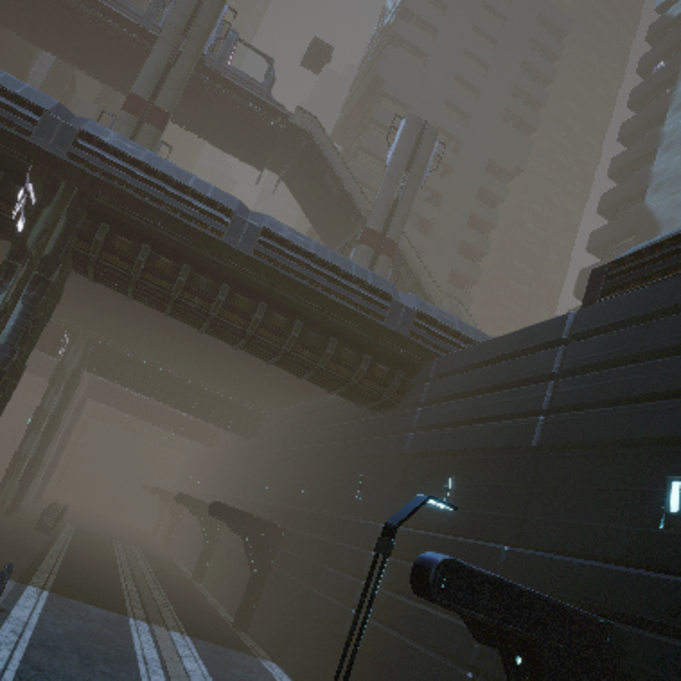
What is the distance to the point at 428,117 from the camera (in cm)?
5652

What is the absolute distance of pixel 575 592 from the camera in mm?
10443

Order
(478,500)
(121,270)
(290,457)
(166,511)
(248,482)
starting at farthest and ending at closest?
(166,511) → (248,482) → (290,457) → (121,270) → (478,500)

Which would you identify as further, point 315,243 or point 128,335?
point 128,335

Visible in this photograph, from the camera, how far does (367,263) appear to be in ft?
109

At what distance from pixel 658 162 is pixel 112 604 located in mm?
39430

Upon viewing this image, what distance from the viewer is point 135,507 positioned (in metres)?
69.0

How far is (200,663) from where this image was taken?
52.8 feet

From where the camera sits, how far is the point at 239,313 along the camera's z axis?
61.9 feet

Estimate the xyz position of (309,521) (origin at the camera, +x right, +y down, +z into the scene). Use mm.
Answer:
(-1312, 7660, 23268)

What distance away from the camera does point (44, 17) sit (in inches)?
1308

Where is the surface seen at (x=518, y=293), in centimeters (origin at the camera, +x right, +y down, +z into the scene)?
(2341, -566, 8043)

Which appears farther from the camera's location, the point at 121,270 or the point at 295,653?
the point at 295,653

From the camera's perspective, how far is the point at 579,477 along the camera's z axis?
12089 mm

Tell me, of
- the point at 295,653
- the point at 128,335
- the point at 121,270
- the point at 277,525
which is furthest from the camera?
the point at 128,335

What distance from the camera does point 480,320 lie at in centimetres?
7993

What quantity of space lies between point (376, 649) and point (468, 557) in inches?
160

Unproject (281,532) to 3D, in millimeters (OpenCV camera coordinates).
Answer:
(-2753, 8878, 25326)

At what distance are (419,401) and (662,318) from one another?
8.77 meters

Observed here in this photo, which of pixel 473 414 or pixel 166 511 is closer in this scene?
pixel 473 414

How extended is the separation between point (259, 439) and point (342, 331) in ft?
67.5

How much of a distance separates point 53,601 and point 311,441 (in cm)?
1389

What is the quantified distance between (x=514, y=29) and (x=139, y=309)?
174 feet
